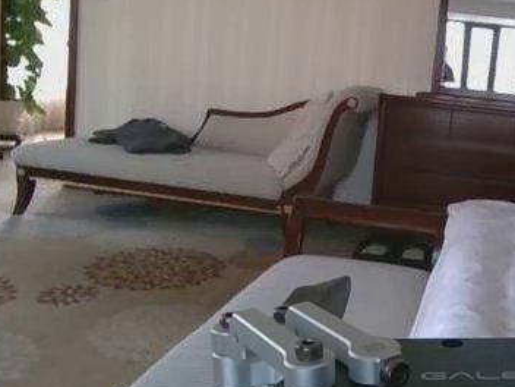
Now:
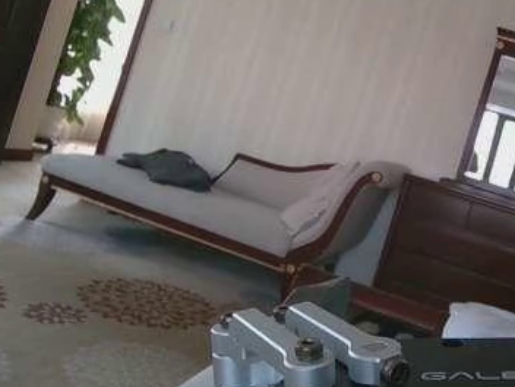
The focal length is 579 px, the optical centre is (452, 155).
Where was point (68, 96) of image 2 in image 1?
[20, 87]
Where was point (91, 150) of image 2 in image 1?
[60, 136]
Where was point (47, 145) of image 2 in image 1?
[15, 142]
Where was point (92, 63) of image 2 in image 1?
[36, 48]
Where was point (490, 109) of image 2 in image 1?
[454, 18]
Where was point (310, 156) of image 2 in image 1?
[282, 97]
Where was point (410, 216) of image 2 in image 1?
[394, 136]
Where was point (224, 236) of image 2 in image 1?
[215, 192]
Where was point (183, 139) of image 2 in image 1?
[150, 106]
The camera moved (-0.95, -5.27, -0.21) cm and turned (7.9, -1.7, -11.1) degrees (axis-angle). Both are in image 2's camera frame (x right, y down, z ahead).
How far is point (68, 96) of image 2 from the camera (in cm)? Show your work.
In image 1: (20, 87)
Lens distortion: too large to triangulate
Depth by eye ≈ 487.5 cm
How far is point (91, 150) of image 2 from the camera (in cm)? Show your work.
In image 1: (60, 136)
Lens distortion: small
With the camera's turn undone = (60, 136) rotated by (-7.9, 1.7, 11.1) degrees = (89, 143)
Parallax in y = 143 − 150 = -7 px, too small to triangulate
Depth by eye ≈ 476.2 cm
